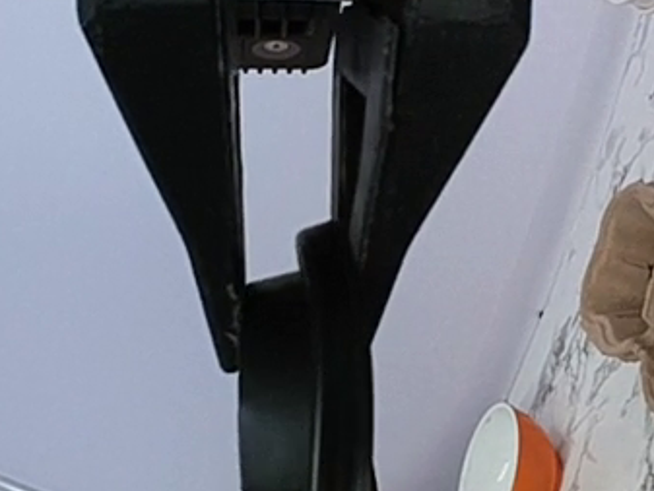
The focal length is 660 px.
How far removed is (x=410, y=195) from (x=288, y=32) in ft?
0.35

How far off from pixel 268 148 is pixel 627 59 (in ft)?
1.18

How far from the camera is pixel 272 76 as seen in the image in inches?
24.34

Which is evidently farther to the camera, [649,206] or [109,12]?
[649,206]

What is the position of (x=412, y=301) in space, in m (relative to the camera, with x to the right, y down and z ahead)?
(0.088, 0.058, 0.672)

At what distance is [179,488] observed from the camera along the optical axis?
76.0 centimetres

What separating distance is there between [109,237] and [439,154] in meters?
0.62

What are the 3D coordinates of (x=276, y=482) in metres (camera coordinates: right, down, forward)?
(-0.008, 0.036, 0.095)

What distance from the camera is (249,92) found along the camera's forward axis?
0.62m

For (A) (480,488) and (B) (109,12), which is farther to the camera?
(A) (480,488)

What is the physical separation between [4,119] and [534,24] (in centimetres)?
55.6

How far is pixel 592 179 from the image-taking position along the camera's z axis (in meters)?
0.58

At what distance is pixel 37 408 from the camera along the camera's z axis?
0.74 metres

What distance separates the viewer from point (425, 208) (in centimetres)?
10.9

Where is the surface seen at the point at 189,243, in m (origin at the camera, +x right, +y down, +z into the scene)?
(-0.022, 0.000, 0.105)

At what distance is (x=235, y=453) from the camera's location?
2.430ft

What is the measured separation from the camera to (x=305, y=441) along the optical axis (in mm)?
93

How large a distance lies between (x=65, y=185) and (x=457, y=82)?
63.5 cm

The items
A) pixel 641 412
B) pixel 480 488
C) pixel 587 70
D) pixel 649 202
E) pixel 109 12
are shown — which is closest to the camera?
pixel 109 12

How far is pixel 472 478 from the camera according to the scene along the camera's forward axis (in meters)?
0.55

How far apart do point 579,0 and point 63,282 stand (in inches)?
24.32

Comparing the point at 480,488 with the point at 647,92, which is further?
the point at 480,488

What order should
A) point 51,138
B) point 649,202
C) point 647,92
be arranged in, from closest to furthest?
point 649,202 → point 647,92 → point 51,138
